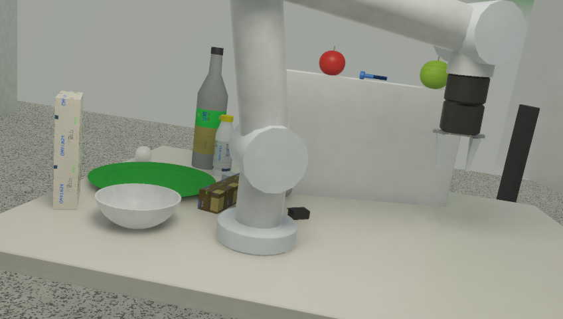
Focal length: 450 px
1. How far does the spot at pixel [232, 211] lie from the point of view of this shot (centimeters)? Round it.
around 76 cm
2. Estimate how far from the lens the ball at [143, 153] is. Use centimeters. Round it.
around 110 cm
3. Which would the camera see as farther away: the bottle at [222, 147] or the box at [68, 149]?
the bottle
4. Which is closer to where the photo was taken from, the spot at pixel [97, 302] or the spot at pixel [384, 230]?
the spot at pixel [384, 230]
5. If I'm looking through this camera, how far away is the spot at pixel [232, 204] (centimeters)? Round it.
around 89 cm
6. What's the depth of the spot at pixel [225, 111] in this frame (centimeters)? Round it.
around 113 cm
7. Find the distance between the spot at pixel [178, 173] and the camera. Use centimeters. Round it.
around 104 cm
